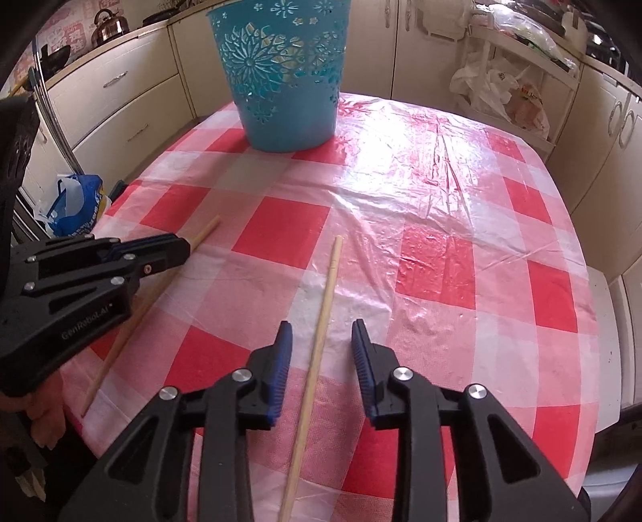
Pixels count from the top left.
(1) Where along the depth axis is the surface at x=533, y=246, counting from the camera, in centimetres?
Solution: About 15.4 centimetres.
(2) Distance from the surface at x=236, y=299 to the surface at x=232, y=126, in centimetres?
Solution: About 24.3 centimetres.
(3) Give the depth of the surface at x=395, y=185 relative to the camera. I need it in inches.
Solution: About 7.5 inches.
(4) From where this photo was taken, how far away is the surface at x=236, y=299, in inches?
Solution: About 5.5 inches.
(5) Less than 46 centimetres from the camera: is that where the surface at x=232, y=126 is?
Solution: Yes.
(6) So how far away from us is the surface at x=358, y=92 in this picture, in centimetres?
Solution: About 83.1 centimetres.
